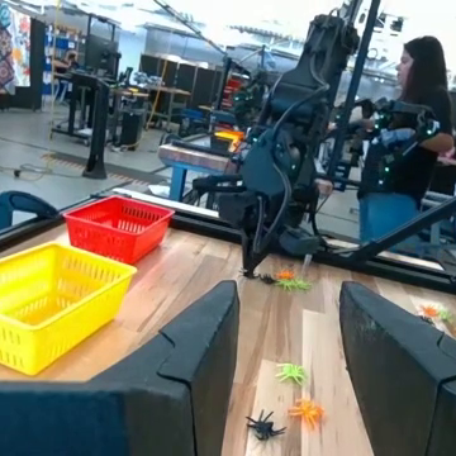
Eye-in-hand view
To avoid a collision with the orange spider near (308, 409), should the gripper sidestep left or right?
Left

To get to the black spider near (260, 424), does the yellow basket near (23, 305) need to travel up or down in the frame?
Down

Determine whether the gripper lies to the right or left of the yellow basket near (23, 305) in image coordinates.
Right

